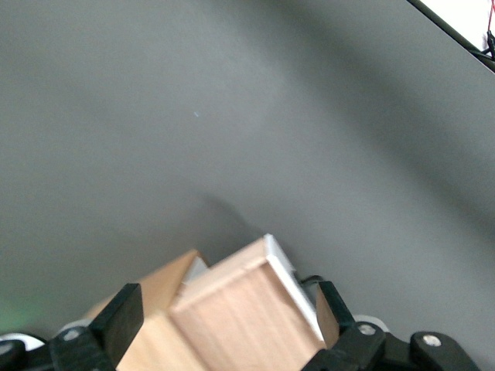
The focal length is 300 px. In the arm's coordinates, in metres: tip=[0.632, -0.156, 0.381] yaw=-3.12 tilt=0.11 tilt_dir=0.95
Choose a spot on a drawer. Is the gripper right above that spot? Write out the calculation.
Drawer: at (247, 309)
Going straight down, the gripper lands at: (258, 185)
Gap right in the picture ≈ -0.014 m
Gap up in the picture ≈ -0.173 m
Picture right, in the arm's axes = (cos(yaw), sin(yaw)) = (cos(-3.12), sin(-3.12)) = (-1.000, -0.022)
Picture up, in the arm's axes = (-sin(yaw), cos(yaw)) = (0.022, -1.000)
Move = gap right * picture right + gap up * picture up = -0.014 * (-1.000, -0.022) + (-0.173) * (0.022, -1.000) = (0.010, 0.173) m
New position = tip + move = (0.632, -0.156) + (0.010, 0.173) = (0.642, 0.017) m
Length of the move = sqrt(0.010^2 + 0.173^2) = 0.173 m
Lined up (within 0.02 m)? 0.173 >= 0.02, so no
